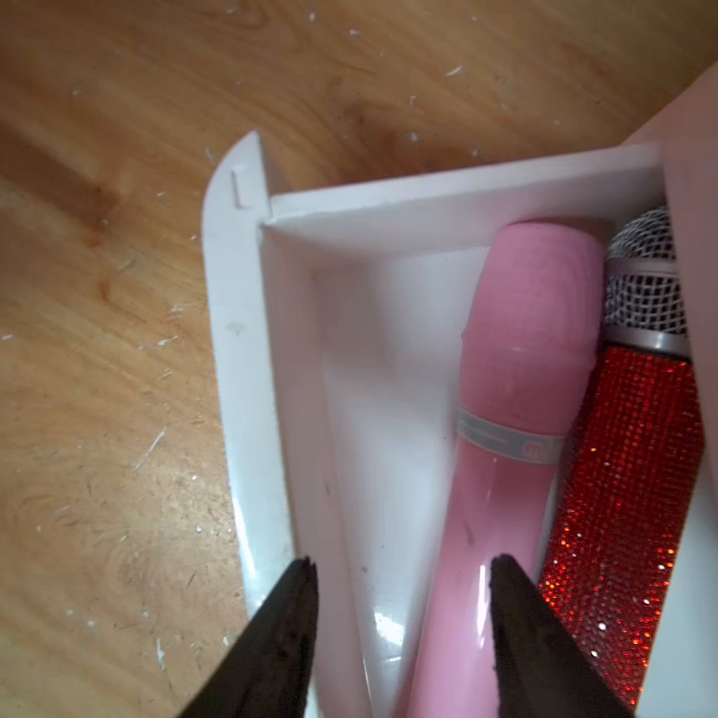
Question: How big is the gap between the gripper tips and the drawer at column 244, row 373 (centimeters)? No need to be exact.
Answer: 6 cm.

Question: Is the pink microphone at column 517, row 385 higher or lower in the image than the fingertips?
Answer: Higher.

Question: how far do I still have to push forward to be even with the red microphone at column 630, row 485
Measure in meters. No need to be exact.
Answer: 0.03 m.

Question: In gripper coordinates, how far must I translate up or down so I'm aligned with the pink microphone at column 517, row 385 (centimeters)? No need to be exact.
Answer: 2 cm up.

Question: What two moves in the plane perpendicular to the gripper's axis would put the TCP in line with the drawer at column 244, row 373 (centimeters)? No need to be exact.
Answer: 4 cm to the left / 4 cm up.

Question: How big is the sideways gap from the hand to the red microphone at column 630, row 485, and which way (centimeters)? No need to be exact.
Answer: 7 cm to the right.

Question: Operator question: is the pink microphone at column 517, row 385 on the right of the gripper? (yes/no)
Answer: Yes.

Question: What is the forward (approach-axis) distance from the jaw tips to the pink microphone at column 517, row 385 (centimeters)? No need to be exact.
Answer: 5 cm.

